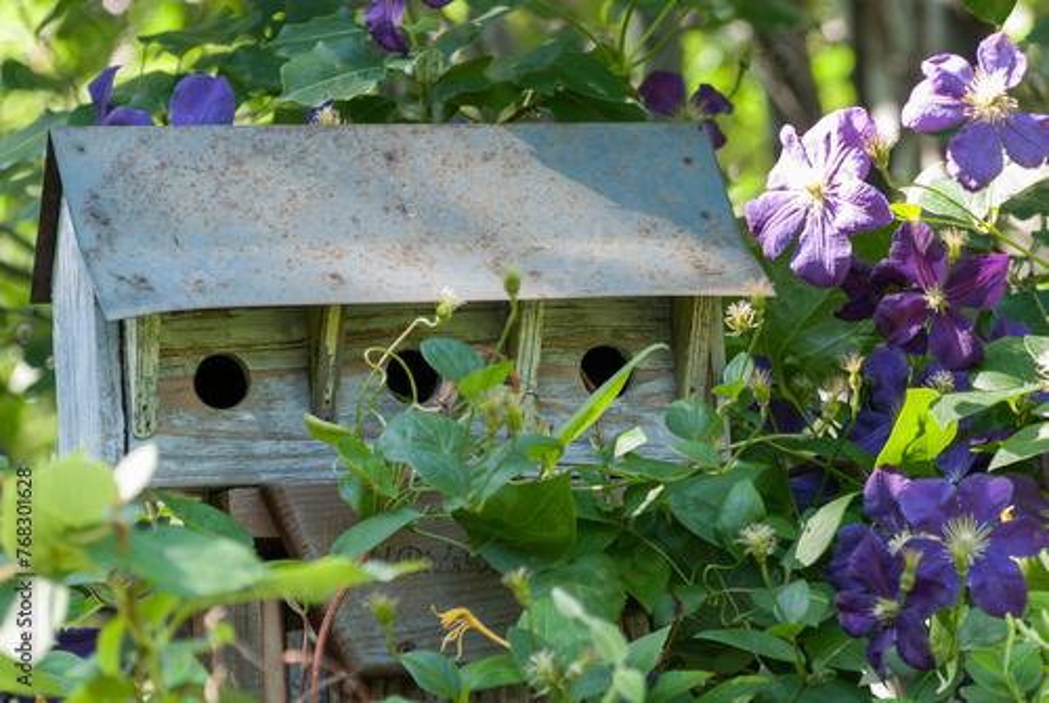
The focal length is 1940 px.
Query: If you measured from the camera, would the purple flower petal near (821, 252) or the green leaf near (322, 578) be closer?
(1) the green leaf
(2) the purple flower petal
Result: 1
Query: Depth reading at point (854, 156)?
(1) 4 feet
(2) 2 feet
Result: 1
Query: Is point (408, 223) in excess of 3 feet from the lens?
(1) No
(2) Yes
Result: 2
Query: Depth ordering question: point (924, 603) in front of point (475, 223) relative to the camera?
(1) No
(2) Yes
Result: 2
